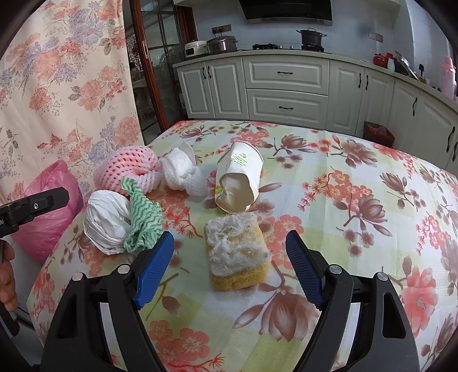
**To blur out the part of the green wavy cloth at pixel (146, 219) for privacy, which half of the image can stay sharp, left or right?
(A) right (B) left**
A

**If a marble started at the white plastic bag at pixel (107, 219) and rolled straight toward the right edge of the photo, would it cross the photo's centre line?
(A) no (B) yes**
B

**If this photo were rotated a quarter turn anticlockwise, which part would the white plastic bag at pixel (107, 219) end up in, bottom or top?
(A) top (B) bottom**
B

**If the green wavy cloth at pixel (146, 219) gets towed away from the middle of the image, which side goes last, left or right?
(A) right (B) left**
A

